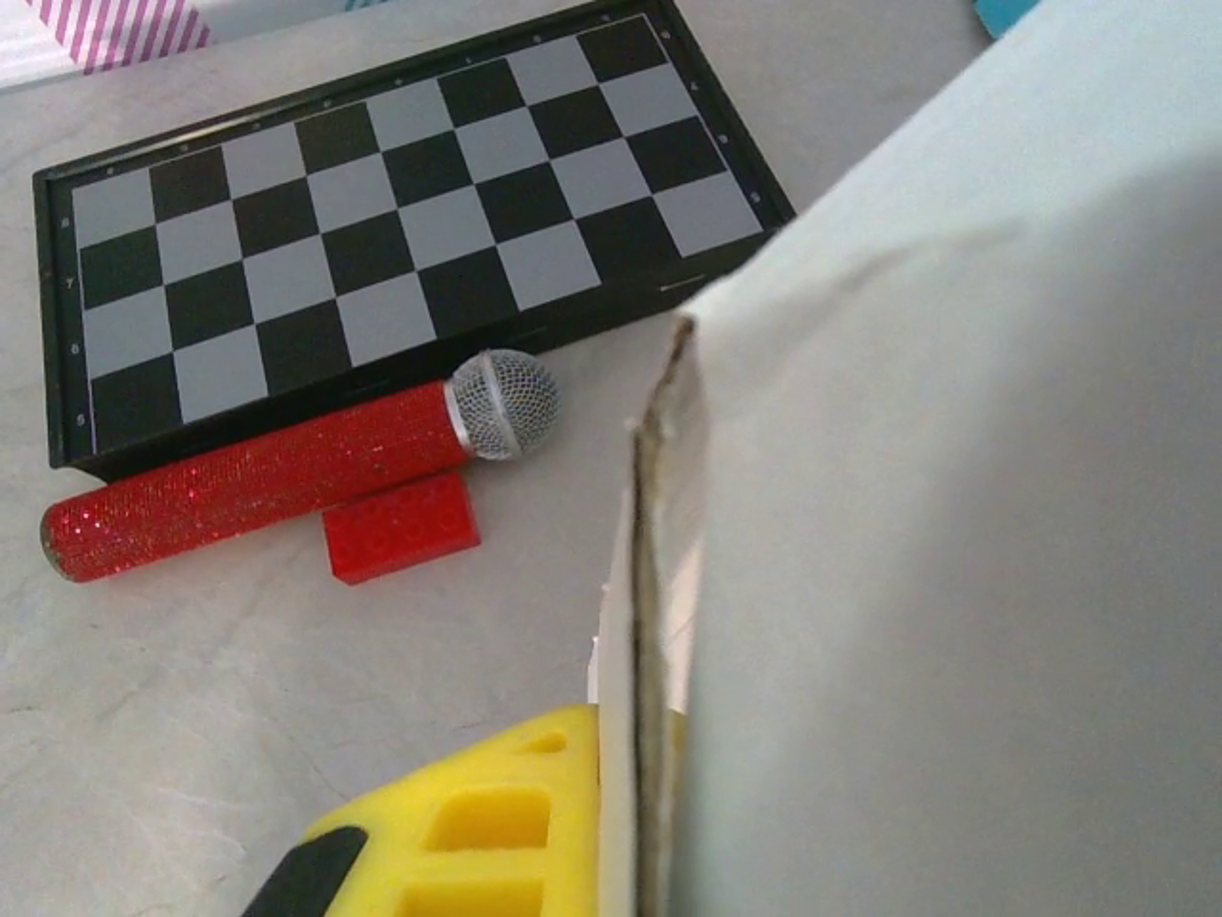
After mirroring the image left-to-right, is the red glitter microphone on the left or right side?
right

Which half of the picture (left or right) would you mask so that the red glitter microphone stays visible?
right

